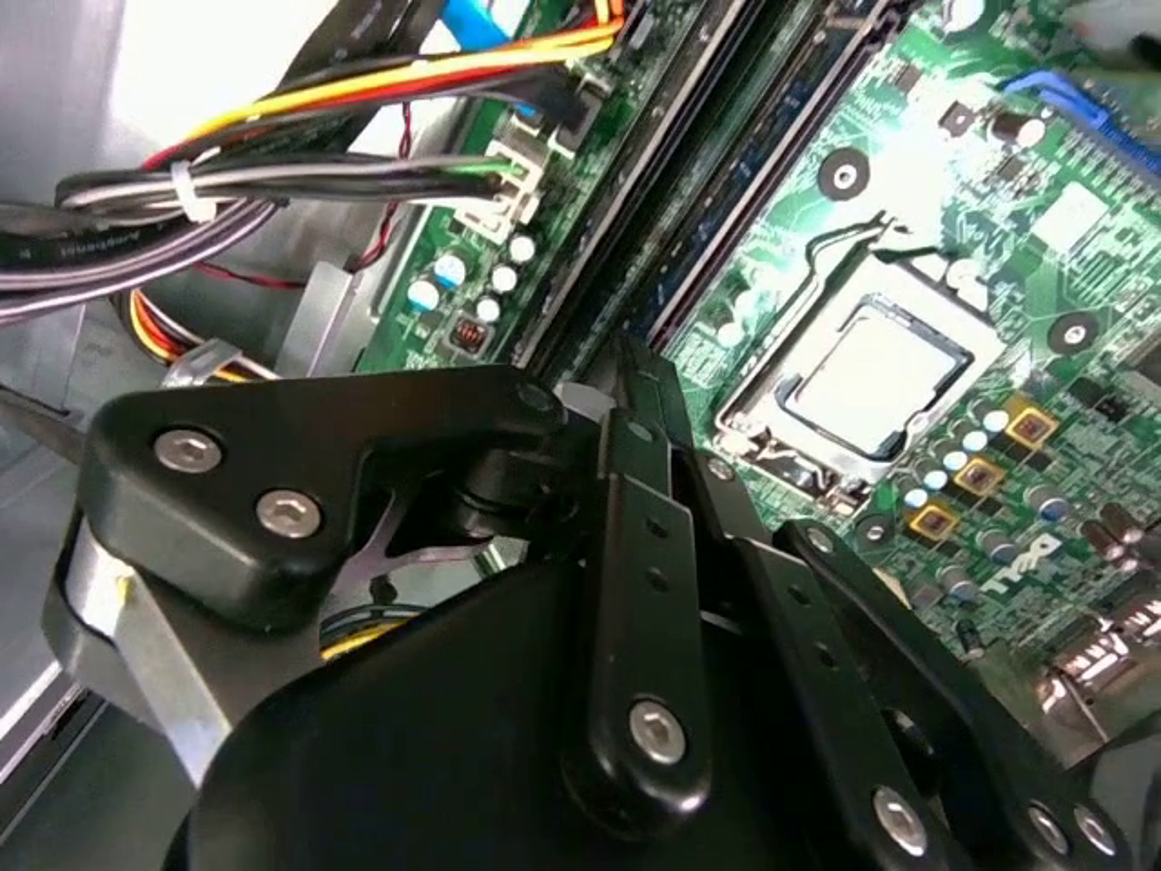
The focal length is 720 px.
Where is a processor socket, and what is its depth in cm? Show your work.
Pixel: (877, 349)
Opposite edges: (777, 478), (934, 280)
Span in pixels = sqrt((934 - 777)^2 + (478 - 280)^2) = 253 px
Actual span ≈ 6.7 cm
Depth = focal length * actual span / span in pixels = 720 * 6.7 / 253 = 19.1 cm
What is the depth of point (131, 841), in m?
0.19
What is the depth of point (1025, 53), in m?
0.15
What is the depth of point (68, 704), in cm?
16.2
